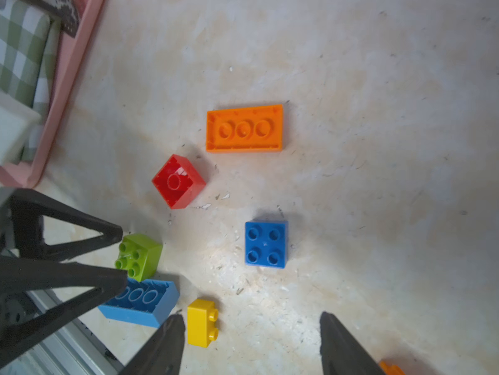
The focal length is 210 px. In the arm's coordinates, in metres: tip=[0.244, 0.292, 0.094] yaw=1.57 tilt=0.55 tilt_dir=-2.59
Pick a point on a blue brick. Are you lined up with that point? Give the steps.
Blue brick: at (266, 235)
Spot straight below the gripper: (280, 271)
Offset right in the image ≈ -0.010 m
Offset up in the image ≈ 0.025 m
Image right, in the arm's axes = (cos(yaw), sin(yaw)) = (cos(1.57), sin(1.57)) = (0.001, 1.000)
Image up, in the arm's axes = (-sin(yaw), cos(yaw)) = (-1.000, 0.001)
Move = offset right · image right + offset up · image up = -0.010 · (0.001, 1.000) + 0.025 · (-1.000, 0.001) = (-0.025, -0.010) m
Goal = tip + move = (0.244, 0.292) + (-0.025, -0.010) = (0.219, 0.282) m
Length of the move = √((-0.025)² + (-0.010)²) = 0.027 m
Lined up (within 0.02 m)? 0.027 ≥ 0.02, so no
